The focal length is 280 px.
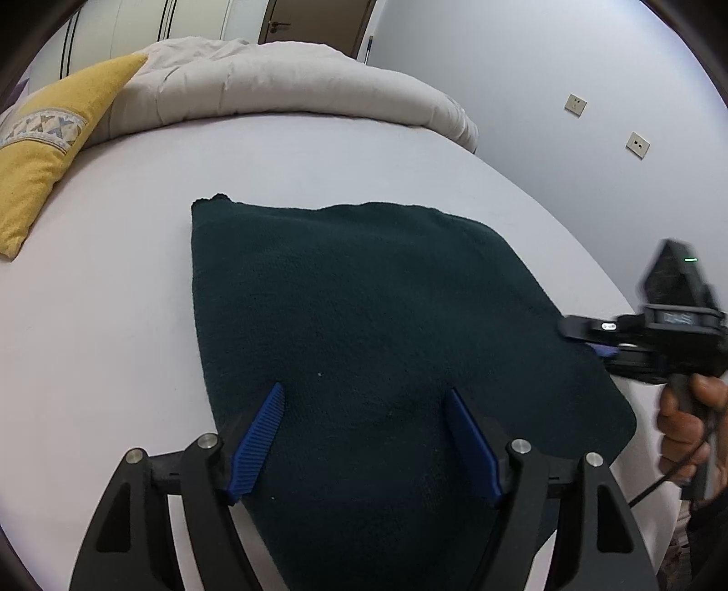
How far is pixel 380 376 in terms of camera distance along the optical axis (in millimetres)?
128

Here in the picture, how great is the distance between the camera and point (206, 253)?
0.518 ft

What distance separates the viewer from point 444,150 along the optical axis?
49.8cm

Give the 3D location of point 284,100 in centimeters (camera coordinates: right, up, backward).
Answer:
(-16.2, 43.3, -43.1)

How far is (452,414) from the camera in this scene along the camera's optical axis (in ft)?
0.36

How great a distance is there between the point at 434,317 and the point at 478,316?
35 mm

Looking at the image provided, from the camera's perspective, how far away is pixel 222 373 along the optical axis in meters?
0.12

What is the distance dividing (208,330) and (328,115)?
1.900ft

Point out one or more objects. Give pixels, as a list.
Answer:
- white bed sheet [114, 318]

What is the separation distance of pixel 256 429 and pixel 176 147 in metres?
0.44

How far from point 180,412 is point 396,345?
119 millimetres

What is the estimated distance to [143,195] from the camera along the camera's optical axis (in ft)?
0.72

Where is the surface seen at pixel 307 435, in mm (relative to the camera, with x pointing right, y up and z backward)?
(-24, -51, -109)

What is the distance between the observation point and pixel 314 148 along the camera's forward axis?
0.35 meters

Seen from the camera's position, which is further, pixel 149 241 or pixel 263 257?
pixel 149 241

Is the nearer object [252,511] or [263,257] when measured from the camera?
[252,511]

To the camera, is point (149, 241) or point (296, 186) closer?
point (149, 241)

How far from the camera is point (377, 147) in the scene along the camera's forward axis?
0.41 metres
